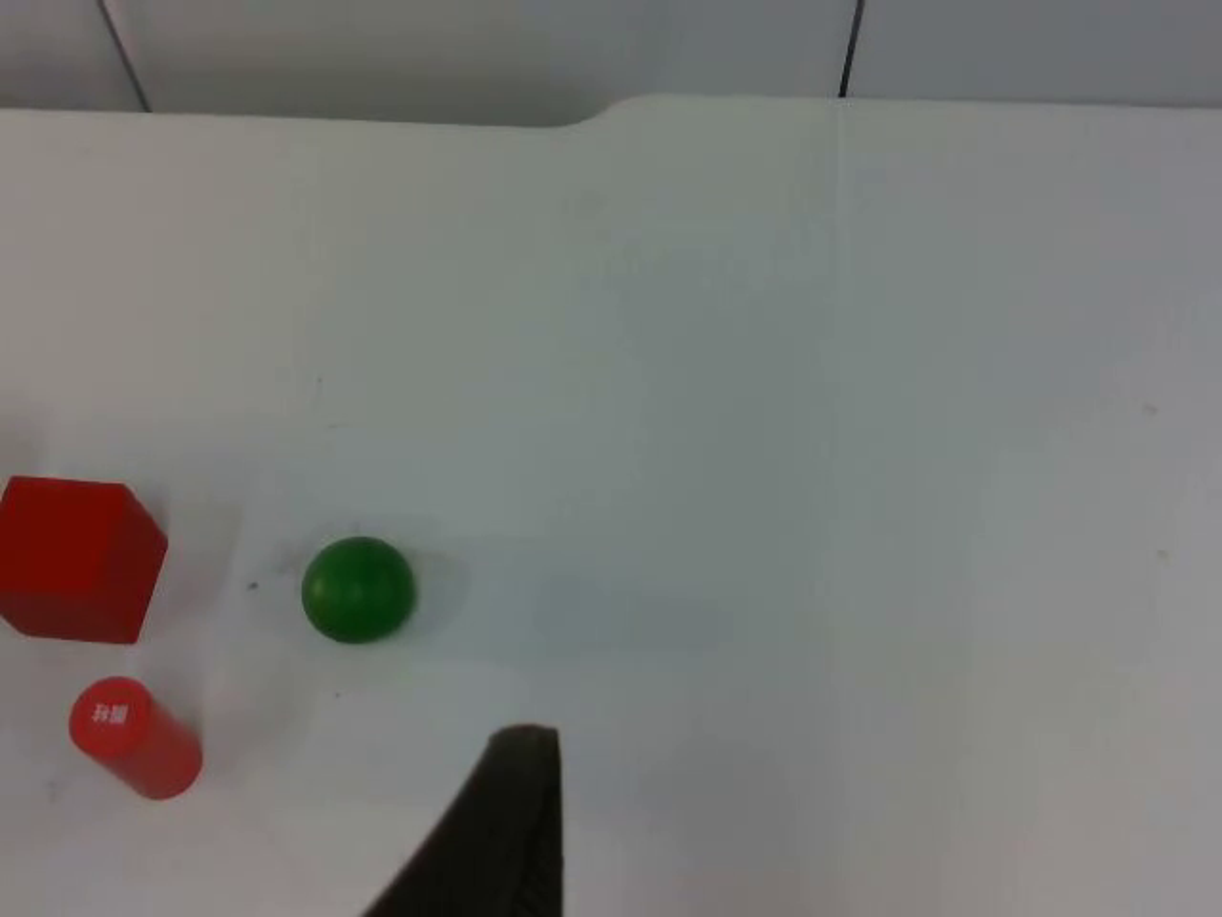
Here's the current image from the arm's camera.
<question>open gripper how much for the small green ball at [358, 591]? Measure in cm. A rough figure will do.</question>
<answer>About 5 centimeters.</answer>
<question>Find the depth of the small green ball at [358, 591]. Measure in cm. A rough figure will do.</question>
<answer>About 45 centimeters.</answer>
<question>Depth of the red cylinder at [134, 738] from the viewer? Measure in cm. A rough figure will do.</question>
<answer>About 40 centimeters.</answer>
